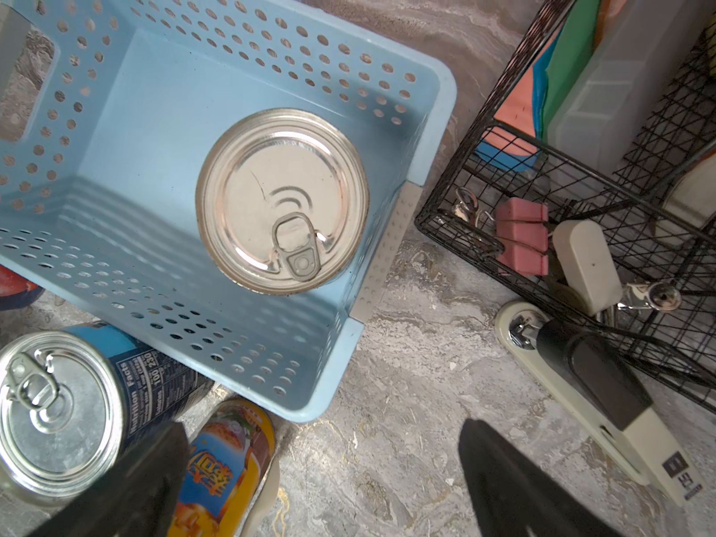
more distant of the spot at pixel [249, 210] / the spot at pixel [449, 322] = the spot at pixel [449, 322]
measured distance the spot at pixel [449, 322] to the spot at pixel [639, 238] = 157 mm
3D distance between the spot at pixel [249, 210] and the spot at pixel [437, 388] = 201 mm
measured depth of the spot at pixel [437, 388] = 256 mm
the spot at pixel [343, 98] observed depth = 239 mm
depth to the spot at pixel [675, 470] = 214 mm
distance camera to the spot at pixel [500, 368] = 257 mm
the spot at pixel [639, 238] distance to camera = 257 mm
